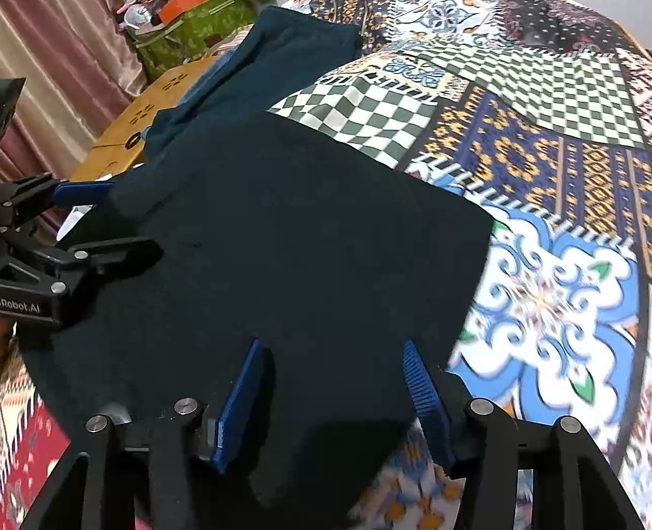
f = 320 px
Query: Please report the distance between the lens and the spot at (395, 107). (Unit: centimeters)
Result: 22.3
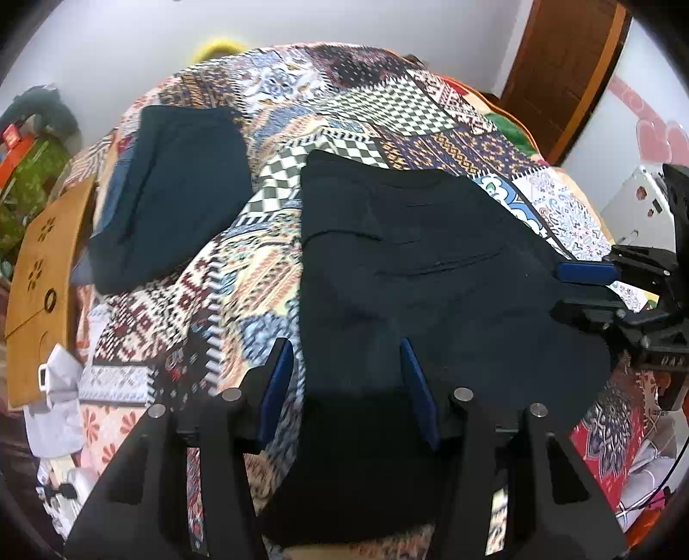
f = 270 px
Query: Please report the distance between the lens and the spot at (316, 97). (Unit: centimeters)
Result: 44.1
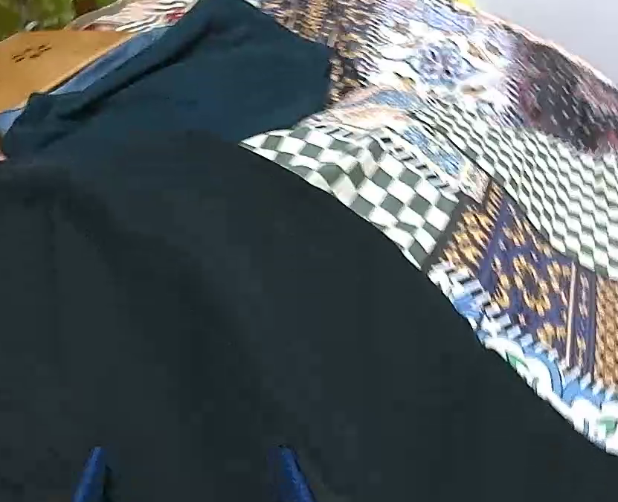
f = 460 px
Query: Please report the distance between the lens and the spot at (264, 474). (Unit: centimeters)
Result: 11.8
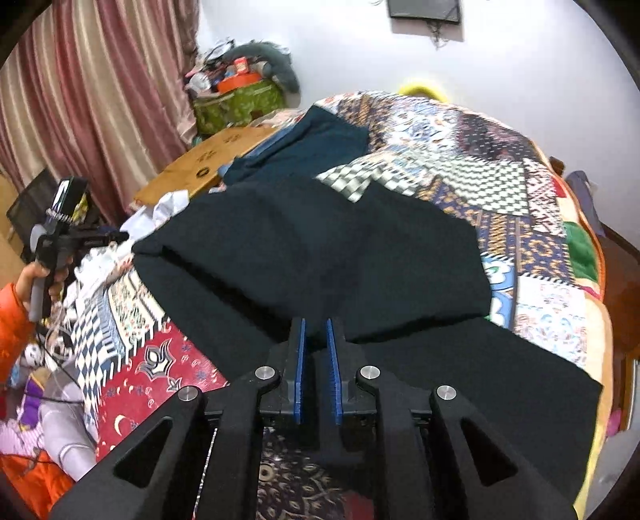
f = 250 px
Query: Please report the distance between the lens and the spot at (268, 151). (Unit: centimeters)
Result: 51.6
